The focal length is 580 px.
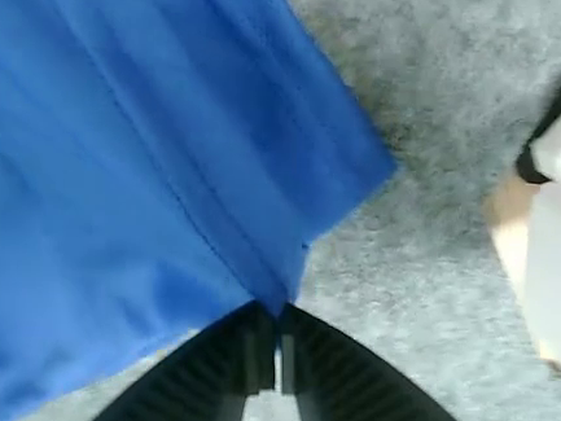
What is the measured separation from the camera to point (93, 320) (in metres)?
0.178

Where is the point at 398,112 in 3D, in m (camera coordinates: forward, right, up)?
(0.168, 0.034, 0.028)

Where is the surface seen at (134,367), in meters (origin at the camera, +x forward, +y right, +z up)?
(0.190, -0.047, -0.050)

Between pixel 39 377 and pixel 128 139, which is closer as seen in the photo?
pixel 128 139

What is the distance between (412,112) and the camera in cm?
16.8

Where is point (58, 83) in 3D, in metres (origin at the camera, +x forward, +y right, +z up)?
(0.149, -0.055, 0.032)

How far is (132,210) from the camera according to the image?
164 mm

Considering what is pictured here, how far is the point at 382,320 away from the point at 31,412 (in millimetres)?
126

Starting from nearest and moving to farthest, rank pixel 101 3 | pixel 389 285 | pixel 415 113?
pixel 101 3, pixel 415 113, pixel 389 285

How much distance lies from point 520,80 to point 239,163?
0.084 meters

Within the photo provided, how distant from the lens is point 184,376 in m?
0.105

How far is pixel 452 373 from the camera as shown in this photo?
0.677 ft

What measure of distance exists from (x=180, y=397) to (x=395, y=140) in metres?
0.102

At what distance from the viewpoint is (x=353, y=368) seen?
0.105 metres

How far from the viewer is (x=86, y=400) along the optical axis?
0.681ft

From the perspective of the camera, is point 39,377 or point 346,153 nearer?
point 346,153

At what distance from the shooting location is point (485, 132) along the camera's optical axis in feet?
0.561

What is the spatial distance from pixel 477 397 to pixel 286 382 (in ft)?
0.398

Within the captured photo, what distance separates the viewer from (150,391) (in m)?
0.100

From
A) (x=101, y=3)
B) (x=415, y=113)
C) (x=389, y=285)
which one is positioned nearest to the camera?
(x=101, y=3)

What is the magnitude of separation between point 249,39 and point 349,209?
0.055 metres

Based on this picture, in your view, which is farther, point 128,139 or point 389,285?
point 389,285

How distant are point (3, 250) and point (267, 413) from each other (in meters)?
0.105
